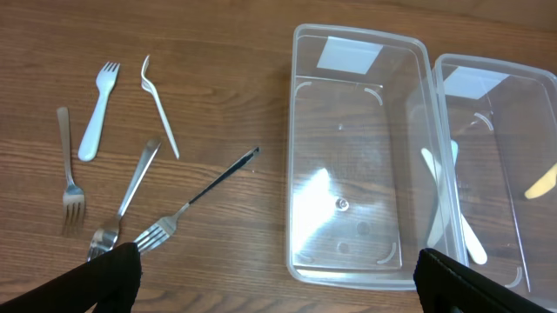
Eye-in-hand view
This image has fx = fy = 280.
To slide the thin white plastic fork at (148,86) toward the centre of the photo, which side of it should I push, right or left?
left
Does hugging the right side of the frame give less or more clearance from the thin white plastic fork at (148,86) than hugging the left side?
more
